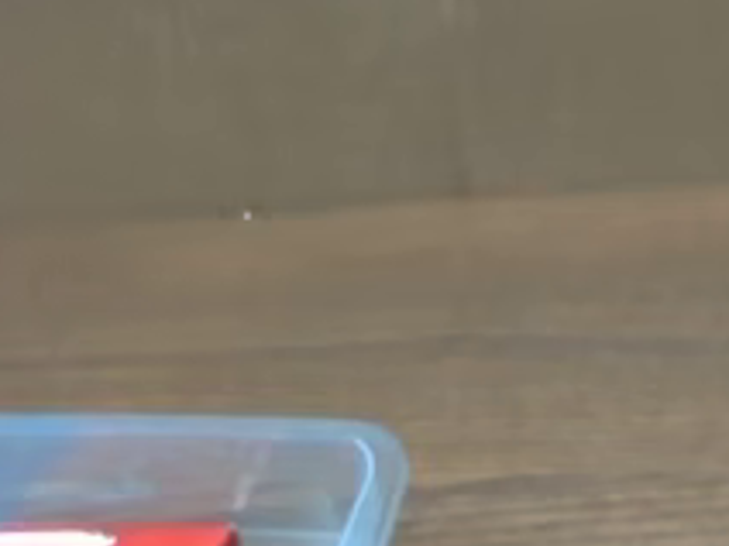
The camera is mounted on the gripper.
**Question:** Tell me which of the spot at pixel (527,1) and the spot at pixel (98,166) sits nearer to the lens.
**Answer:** The spot at pixel (527,1)

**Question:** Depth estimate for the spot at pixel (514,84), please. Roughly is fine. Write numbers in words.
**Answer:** Twenty-four inches

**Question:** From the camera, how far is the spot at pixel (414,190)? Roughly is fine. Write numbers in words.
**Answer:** Twenty-six inches

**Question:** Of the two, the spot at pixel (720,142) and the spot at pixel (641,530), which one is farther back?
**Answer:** The spot at pixel (720,142)

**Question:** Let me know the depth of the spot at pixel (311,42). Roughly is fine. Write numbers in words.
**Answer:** Twenty-four inches

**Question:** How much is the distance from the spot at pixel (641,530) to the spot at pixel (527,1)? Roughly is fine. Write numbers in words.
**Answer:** Twelve inches

